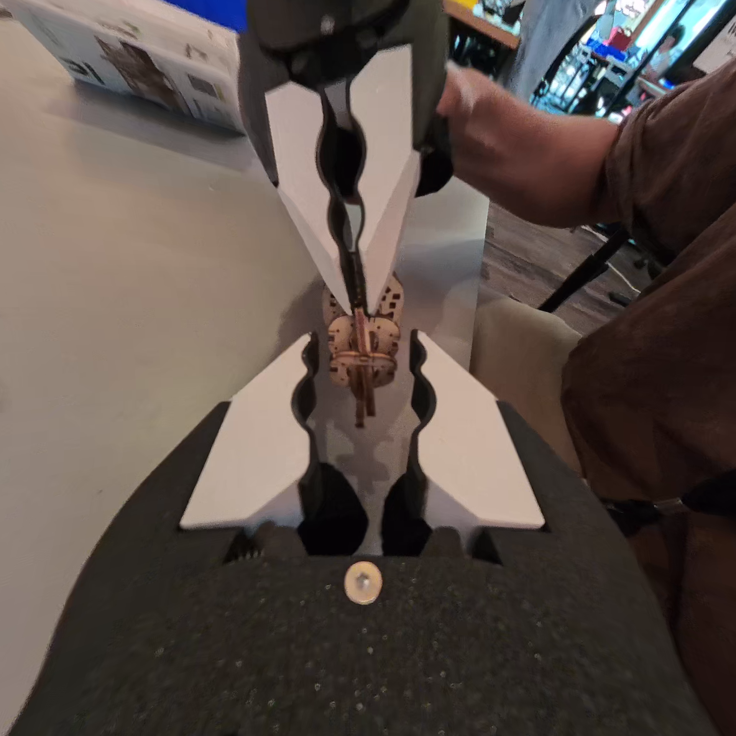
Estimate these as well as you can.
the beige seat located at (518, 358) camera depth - 33cm
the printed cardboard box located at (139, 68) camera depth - 27cm
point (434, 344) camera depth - 12cm
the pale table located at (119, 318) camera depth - 18cm
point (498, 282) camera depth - 159cm
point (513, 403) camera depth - 30cm
